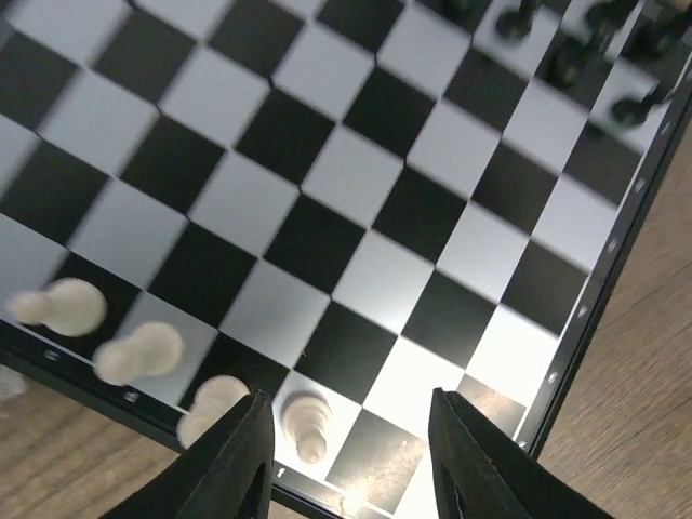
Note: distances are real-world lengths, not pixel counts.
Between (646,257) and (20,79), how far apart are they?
28.3 cm

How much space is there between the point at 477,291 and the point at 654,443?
121 millimetres

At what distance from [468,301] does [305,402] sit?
0.254 ft

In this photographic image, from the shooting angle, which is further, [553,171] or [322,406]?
[553,171]

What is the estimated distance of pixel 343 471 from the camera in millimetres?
164

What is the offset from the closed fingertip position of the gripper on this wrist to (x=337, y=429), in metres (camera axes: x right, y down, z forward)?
(-0.005, 0.030, 0.070)

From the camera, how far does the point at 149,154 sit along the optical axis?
16.3cm

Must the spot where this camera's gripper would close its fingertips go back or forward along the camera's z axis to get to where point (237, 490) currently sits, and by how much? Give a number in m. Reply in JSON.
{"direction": "back", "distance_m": 0.021}

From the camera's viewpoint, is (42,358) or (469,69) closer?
(42,358)

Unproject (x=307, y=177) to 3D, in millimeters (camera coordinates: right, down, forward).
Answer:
(-17, -34, 170)

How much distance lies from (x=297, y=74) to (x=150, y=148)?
0.215 feet

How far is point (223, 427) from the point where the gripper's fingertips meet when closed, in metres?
0.032

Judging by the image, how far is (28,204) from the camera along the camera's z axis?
0.155 metres

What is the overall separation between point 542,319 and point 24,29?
23.6 centimetres

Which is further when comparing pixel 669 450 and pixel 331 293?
pixel 669 450

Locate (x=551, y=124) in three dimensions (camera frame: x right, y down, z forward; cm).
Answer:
(9.0, -6.1, 18.7)

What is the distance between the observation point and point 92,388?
15.4cm

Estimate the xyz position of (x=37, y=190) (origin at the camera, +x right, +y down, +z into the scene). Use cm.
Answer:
(-11.7, -2.7, 15.6)

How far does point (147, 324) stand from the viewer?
153 mm

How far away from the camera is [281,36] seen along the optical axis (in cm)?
17.3

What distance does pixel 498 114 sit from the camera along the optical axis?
7.23 inches

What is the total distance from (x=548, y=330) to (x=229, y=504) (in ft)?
0.500

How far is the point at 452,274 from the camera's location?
6.91 inches

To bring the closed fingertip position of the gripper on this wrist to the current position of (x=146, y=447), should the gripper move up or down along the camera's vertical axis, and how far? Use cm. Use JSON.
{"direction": "down", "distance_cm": 4.0}

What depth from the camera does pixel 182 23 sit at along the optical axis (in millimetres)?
168
